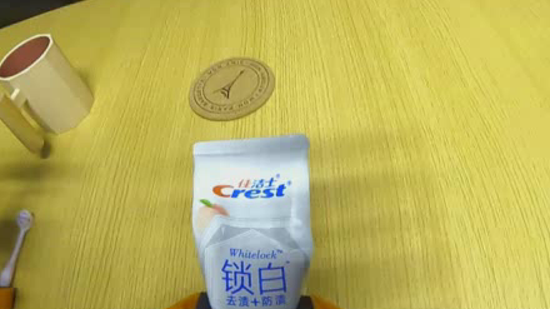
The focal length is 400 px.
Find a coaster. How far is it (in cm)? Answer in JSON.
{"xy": [230, 89], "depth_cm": 42.8}
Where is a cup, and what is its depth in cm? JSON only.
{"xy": [46, 79], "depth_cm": 40.2}
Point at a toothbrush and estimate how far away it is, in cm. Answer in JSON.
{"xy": [9, 268], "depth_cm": 32.9}
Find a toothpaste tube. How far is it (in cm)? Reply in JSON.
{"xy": [251, 257], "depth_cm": 12.7}
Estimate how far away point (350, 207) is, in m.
0.304
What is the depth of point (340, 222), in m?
0.298
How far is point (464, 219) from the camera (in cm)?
26.9
